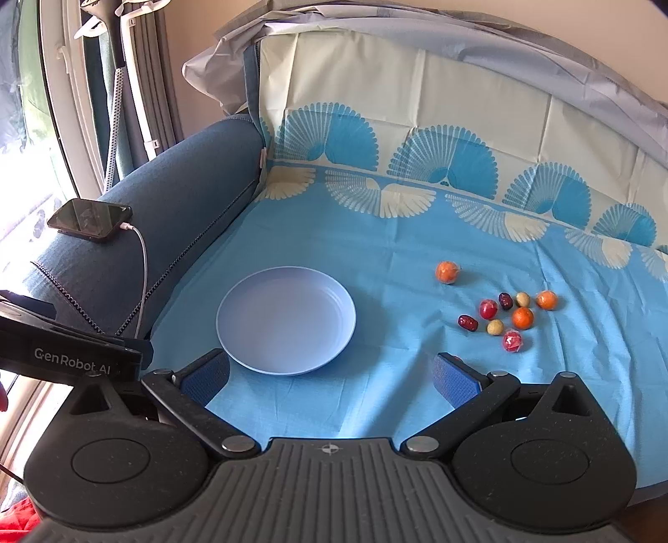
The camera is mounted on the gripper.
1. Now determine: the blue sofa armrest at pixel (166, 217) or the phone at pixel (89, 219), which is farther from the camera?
The blue sofa armrest
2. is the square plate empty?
it's round, but yes, empty
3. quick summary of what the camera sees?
A black gripper faces a sofa covered with a patterned cloth, with an empty plate, some small fruit-like items to the right and a phone plugged in on the armrest.
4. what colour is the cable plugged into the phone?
The cable is white.
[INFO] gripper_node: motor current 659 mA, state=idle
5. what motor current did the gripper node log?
659 mA
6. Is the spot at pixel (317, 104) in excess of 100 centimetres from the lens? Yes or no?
No
